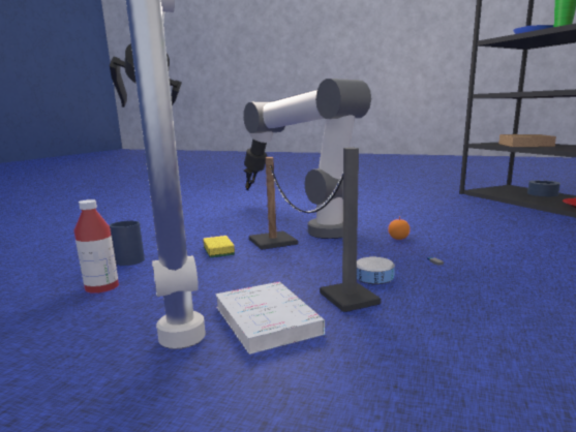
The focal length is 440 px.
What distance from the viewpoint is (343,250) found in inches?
31.45

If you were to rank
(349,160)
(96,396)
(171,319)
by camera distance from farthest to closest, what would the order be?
(349,160) → (171,319) → (96,396)

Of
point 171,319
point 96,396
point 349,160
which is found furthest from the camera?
point 349,160

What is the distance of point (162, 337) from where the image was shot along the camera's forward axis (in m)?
0.67

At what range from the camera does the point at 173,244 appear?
64.6 cm

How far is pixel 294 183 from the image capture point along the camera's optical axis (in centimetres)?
222.4

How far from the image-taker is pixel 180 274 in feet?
2.15

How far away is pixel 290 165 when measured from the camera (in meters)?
2.95

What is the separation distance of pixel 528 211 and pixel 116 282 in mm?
1348

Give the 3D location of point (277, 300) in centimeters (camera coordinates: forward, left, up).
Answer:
(77.1, 1.8, -15.0)

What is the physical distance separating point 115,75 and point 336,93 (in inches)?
19.65

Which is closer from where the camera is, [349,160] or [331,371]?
[331,371]

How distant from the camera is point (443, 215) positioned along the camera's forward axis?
1.48 m

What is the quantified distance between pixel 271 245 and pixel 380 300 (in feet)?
1.41

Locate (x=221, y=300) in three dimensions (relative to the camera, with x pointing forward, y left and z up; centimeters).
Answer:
(78.0, 11.7, -15.0)

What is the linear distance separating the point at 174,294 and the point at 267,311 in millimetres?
155

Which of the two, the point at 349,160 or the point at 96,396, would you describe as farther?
the point at 349,160

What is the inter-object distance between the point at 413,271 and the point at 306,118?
1.819 feet

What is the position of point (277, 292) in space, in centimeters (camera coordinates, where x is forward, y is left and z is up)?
(80.2, 1.9, -14.2)

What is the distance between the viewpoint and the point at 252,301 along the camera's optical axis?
77.0 centimetres

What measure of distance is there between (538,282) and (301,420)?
0.64 m

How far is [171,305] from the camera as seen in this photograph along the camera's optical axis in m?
0.67
